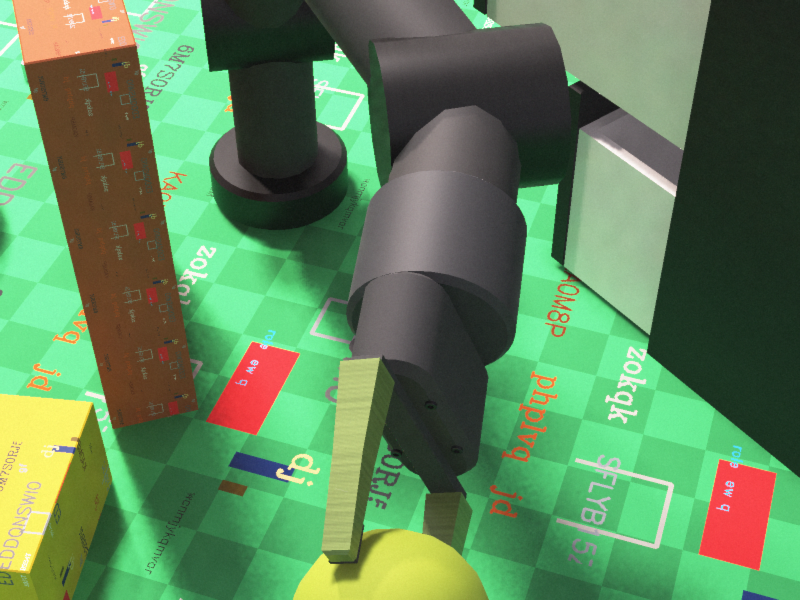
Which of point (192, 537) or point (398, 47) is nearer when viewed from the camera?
point (398, 47)

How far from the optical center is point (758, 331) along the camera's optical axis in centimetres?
80.1

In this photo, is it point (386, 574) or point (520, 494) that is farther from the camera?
point (520, 494)

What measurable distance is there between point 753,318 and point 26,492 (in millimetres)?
432

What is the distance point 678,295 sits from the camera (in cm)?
85.0

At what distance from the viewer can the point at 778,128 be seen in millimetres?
714

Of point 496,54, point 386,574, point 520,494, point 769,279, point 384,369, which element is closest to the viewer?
point 386,574

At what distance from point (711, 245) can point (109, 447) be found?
396mm

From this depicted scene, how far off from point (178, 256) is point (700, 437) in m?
0.39

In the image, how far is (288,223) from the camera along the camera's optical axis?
3.243 feet

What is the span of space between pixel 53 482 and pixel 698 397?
0.41 meters

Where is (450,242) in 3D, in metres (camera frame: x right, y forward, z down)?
(0.021, 0.562, -0.024)

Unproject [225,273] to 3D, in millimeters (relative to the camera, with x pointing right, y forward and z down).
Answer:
(-126, 964, -19)

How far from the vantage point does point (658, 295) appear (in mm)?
867

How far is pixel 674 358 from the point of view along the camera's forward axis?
2.898ft

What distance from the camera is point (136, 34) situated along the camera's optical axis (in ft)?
3.88

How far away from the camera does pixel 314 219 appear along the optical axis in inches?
39.20
